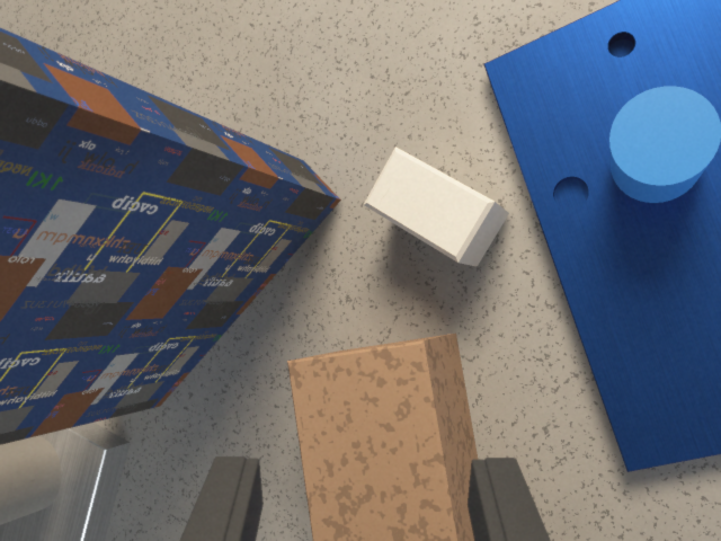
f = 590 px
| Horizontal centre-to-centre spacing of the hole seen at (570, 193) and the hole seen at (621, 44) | 5.1 cm |
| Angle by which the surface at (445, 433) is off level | 90° |
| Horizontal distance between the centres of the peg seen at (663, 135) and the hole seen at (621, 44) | 4.1 cm |
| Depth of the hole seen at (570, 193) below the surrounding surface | 0.4 cm |
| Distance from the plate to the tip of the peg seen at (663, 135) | 3.2 cm |
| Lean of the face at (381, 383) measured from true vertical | 90° |
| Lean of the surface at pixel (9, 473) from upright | 0° |
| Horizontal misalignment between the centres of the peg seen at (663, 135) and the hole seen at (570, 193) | 2.7 cm |
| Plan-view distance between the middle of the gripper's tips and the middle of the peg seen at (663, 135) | 9.5 cm |
